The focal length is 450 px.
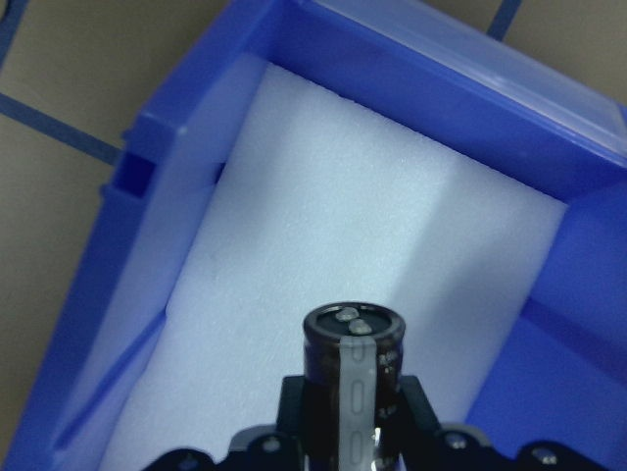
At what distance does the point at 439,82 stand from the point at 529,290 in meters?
0.149

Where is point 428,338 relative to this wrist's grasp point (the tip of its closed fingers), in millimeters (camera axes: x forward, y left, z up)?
(126, -58, -6)

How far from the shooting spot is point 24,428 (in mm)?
154

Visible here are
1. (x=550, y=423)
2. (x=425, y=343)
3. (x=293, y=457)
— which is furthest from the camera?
(x=425, y=343)

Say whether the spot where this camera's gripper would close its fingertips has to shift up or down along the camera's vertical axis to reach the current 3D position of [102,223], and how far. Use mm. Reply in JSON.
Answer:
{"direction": "up", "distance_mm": 63}

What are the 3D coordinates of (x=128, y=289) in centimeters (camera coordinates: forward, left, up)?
(16.8, 7.1, -2.1)

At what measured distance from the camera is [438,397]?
0.949ft

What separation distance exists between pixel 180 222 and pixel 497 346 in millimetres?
208

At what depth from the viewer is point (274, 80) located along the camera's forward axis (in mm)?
252

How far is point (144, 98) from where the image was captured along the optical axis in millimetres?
258

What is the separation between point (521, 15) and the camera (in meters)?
0.265

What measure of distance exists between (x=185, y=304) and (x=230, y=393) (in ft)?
0.209

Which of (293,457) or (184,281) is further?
(184,281)

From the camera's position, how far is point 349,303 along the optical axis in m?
0.154

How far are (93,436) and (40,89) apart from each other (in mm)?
188

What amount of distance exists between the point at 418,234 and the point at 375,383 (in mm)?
157

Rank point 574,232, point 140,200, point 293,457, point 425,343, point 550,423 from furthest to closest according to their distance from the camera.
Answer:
point 425,343
point 574,232
point 550,423
point 140,200
point 293,457

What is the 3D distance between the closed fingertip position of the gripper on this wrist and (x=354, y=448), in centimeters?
3.2

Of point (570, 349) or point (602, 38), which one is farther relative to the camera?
point (602, 38)

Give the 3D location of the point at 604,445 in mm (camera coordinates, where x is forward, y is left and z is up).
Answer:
(204, -130, -97)

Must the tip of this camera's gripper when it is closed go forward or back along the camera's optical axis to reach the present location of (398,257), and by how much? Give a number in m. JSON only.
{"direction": "forward", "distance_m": 0.115}

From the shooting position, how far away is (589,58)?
10.69 inches

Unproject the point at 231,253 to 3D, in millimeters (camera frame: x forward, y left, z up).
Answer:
(264, 51, -12)

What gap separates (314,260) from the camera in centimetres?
26.8

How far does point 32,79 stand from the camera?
0.831 ft

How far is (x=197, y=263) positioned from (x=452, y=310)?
6.24 inches

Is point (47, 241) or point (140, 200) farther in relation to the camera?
point (47, 241)
